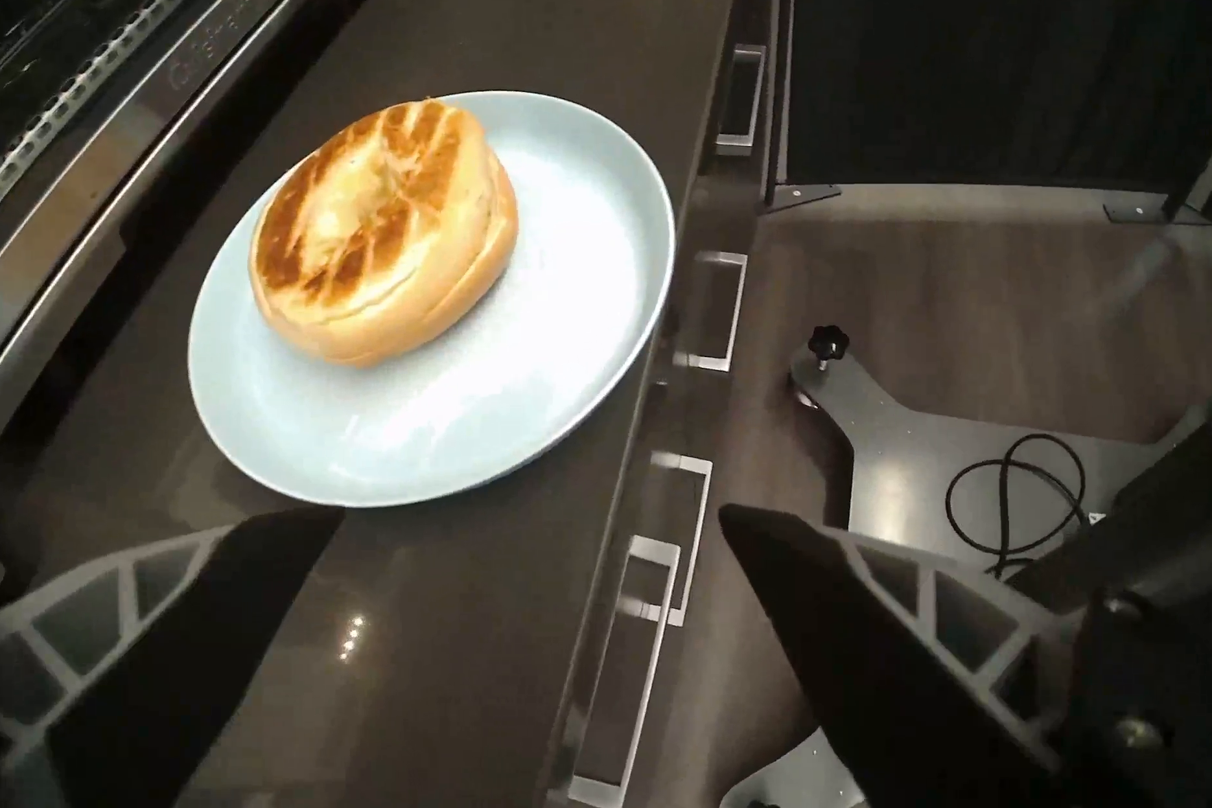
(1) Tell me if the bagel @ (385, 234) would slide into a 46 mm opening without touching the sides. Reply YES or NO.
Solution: NO
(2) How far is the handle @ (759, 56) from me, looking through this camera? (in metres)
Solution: about 0.438 m
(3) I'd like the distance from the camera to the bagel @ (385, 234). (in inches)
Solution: about 7.9 in
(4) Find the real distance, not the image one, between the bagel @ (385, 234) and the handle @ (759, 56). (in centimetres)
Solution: about 36.4 cm
